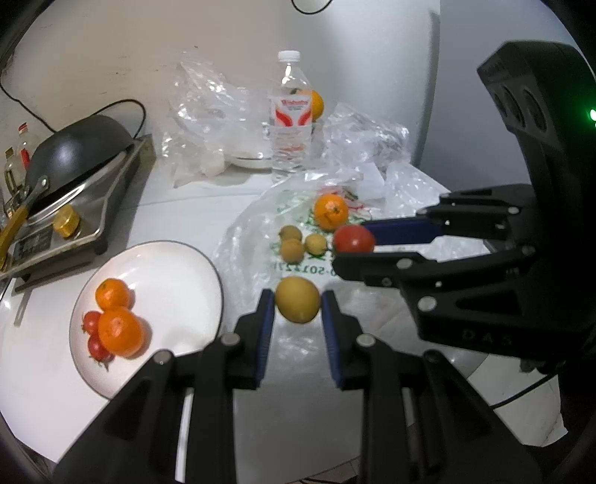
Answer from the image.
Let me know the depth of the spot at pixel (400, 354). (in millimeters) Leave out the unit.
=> 70
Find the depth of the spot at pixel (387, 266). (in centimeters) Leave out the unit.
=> 10.7
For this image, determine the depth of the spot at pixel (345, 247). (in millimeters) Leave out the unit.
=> 135
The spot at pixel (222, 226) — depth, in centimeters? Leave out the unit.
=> 29.6
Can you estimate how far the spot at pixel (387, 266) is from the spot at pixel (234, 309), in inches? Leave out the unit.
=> 5.0
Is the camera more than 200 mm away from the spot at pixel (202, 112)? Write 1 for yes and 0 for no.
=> 1
